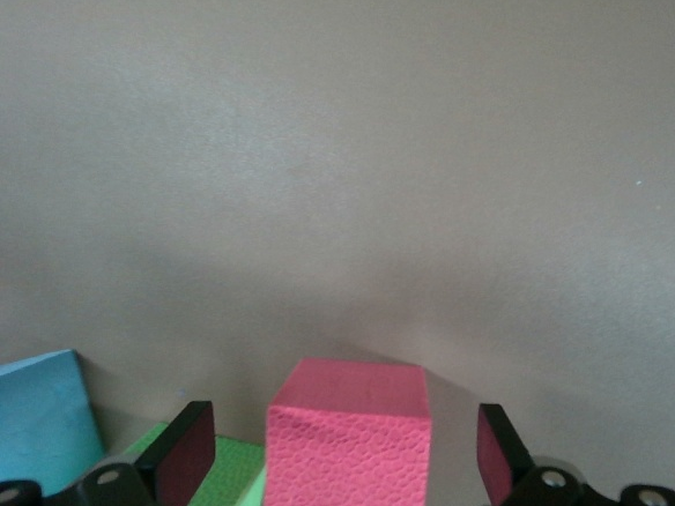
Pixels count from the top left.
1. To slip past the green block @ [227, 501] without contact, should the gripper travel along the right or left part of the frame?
right
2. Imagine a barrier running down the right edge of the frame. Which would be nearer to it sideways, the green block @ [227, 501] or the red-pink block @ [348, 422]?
the red-pink block
